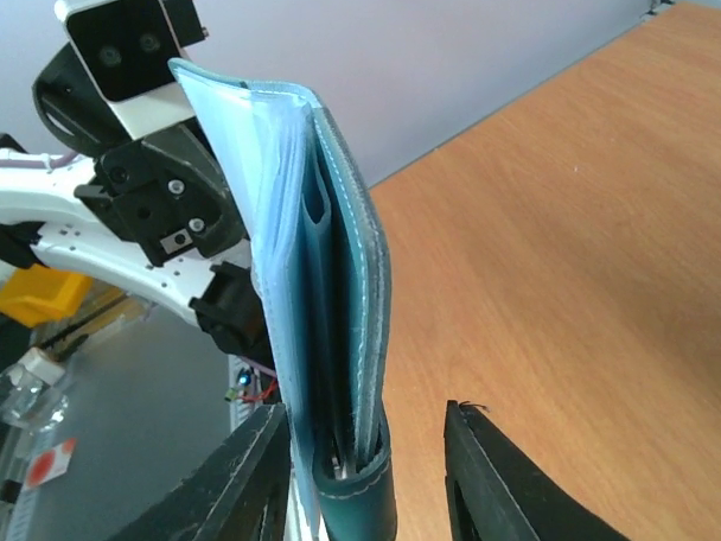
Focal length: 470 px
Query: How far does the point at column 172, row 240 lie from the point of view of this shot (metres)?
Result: Depth: 0.257 m.
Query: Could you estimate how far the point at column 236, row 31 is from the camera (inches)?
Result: Close to 25.1 in.
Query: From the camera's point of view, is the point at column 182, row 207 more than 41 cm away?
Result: No.
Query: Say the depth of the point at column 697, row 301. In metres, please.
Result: Estimated at 0.412 m.
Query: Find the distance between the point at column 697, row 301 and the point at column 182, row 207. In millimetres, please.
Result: Roughly 435 mm in a straight line.
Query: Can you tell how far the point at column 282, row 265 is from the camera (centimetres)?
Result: About 7.6 cm from the camera.
